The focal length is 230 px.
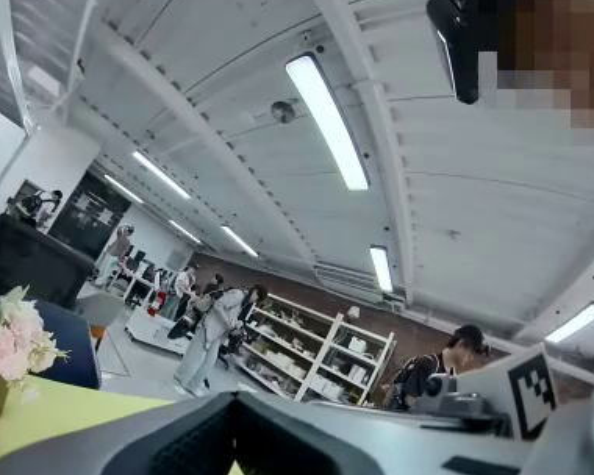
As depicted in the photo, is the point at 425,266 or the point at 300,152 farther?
the point at 425,266

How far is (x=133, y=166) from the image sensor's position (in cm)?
406.5

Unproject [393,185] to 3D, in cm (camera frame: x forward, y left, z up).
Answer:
(227.6, -90.3, 49.3)

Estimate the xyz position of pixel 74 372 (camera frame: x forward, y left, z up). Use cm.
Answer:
(41.5, 63.5, -39.0)

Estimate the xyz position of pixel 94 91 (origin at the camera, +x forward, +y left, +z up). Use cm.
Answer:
(258.6, 289.8, 248.3)

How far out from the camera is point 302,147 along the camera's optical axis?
2651 millimetres

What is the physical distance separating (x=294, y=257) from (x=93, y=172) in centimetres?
468.1

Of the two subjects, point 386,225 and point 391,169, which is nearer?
point 391,169

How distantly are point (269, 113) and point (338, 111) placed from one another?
992 mm

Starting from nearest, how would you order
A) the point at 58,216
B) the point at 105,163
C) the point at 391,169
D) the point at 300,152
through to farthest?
the point at 391,169 < the point at 300,152 < the point at 58,216 < the point at 105,163

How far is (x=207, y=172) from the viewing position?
3747mm

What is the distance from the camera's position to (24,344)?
0.145 metres

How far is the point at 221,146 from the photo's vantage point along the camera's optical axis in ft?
9.614

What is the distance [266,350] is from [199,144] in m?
4.036

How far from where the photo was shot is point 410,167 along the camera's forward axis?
7.520 feet

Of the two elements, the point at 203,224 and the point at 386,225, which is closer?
the point at 386,225

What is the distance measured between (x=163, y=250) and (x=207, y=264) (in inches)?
49.19

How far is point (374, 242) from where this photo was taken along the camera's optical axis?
3699mm

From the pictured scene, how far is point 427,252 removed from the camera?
129.16 inches

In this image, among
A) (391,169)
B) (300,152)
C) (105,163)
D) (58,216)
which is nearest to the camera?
(391,169)

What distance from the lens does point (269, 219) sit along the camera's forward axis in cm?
418.6

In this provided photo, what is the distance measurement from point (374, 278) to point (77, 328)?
14.708ft

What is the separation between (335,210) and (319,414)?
343.1 centimetres
